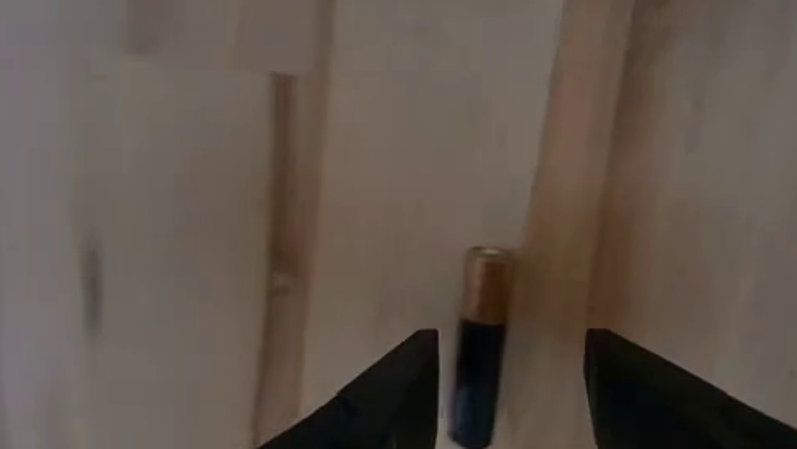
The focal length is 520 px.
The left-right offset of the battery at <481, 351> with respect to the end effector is 0.6 centimeters left.
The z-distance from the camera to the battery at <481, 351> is 11.1 centimeters.
